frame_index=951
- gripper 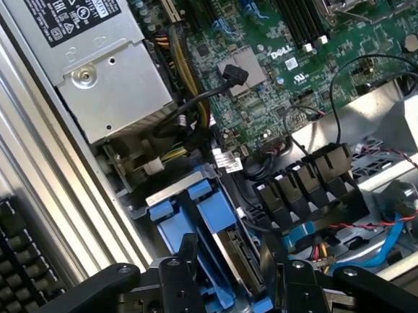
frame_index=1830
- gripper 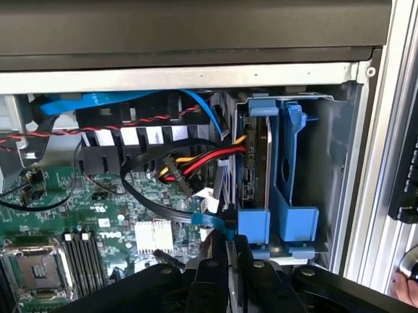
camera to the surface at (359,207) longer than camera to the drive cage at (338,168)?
yes
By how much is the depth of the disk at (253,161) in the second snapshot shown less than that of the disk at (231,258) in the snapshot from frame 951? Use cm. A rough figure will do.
4 centimetres
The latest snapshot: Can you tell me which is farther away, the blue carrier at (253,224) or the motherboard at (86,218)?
the motherboard
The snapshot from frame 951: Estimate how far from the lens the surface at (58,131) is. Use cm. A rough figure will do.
roughly 35 centimetres
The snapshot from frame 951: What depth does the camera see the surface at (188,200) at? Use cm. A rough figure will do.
roughly 22 centimetres
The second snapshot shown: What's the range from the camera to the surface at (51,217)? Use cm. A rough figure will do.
roughly 34 centimetres
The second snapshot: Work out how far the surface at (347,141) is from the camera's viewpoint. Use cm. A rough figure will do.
roughly 18 centimetres
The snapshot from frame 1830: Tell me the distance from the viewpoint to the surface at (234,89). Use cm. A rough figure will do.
roughly 20 centimetres
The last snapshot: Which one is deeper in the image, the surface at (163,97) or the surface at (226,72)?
the surface at (163,97)
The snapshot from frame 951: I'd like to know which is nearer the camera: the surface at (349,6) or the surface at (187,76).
the surface at (187,76)
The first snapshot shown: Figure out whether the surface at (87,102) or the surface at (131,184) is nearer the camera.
the surface at (87,102)
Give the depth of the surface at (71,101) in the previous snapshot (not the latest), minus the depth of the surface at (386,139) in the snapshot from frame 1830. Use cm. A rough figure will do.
-16 centimetres
